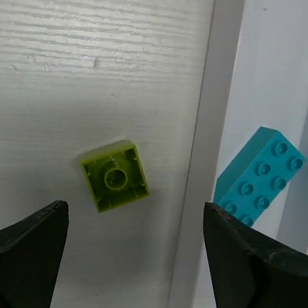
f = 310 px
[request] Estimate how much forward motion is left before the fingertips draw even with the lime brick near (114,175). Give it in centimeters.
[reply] 2.8 centimetres
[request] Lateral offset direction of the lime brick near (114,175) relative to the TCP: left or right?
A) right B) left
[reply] B)
